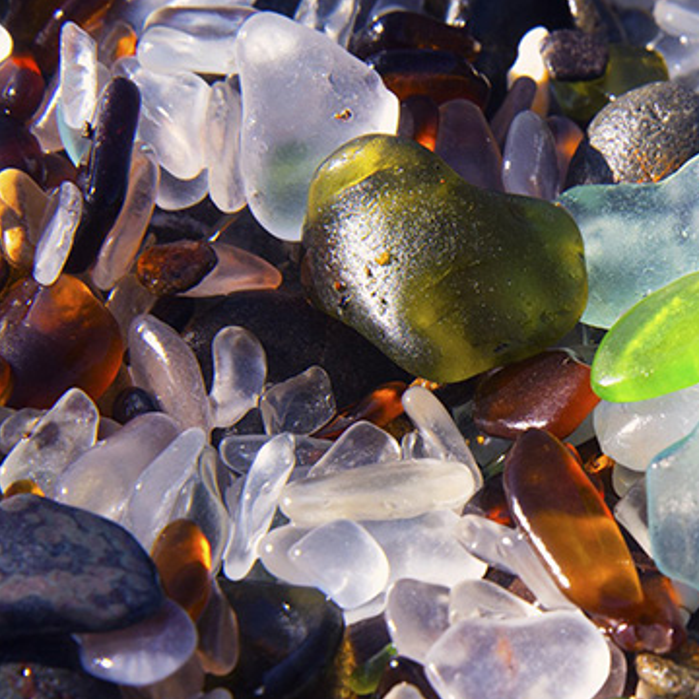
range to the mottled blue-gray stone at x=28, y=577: 0.102 m
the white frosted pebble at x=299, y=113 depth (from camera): 0.127 m
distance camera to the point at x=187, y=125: 0.129 m
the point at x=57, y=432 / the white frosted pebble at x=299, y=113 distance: 0.031 m
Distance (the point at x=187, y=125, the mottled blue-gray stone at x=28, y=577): 0.042 m
